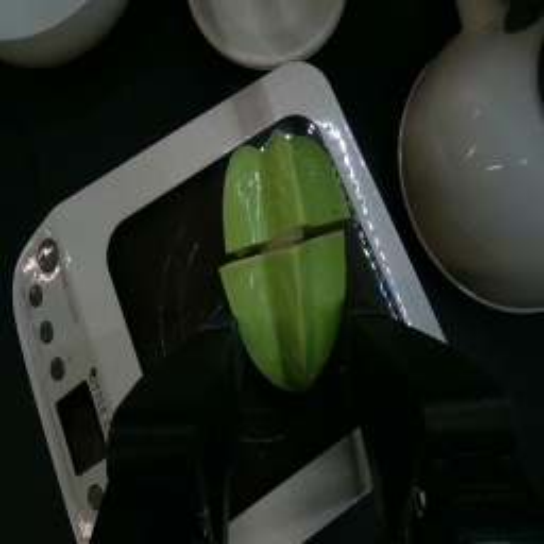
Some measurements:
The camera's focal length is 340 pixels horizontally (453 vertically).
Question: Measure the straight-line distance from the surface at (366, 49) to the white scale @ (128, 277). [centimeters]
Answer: Straight line: 17.2 centimeters.

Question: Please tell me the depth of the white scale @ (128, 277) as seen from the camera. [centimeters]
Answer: The camera is 16.0 centimeters from the white scale @ (128, 277).

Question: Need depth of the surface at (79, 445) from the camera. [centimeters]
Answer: The surface at (79, 445) sits about 15.3 centimeters away.

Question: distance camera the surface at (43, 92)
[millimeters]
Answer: That's 203 millimeters.

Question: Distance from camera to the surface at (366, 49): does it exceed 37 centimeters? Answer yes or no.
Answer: no

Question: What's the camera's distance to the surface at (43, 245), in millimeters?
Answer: The depth is 164 millimeters.

